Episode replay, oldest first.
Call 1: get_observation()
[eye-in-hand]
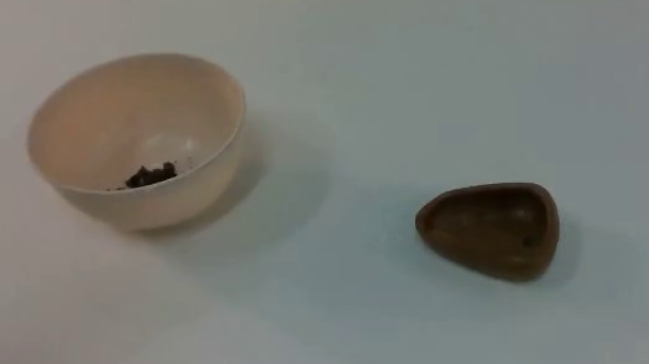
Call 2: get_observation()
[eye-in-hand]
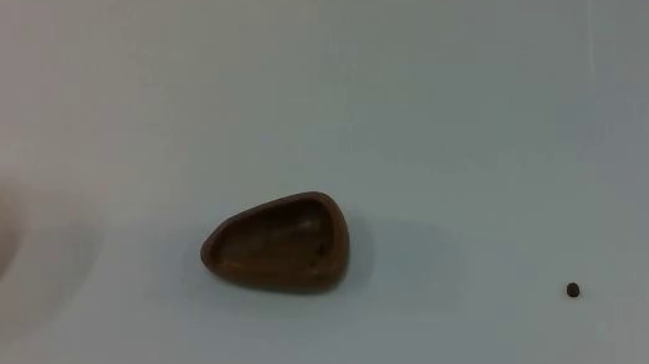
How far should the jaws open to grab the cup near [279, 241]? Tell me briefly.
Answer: 2.4 inches wide.
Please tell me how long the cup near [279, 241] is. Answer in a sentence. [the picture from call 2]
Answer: My estimate is 3.7 inches.
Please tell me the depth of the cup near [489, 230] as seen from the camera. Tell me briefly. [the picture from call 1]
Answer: Roughly 20.2 inches.
